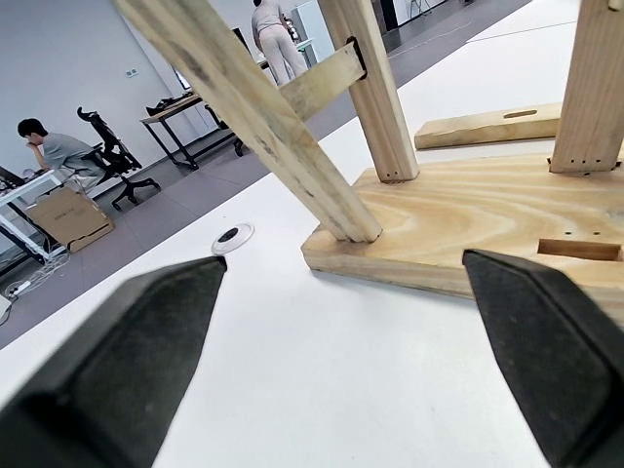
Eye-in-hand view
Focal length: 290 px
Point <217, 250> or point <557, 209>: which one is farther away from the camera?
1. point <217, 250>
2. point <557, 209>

1

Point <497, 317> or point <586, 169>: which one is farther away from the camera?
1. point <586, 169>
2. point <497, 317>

1

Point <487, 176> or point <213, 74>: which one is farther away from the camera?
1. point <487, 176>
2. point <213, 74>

1

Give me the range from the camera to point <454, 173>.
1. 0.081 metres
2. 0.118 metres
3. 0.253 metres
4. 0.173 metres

3

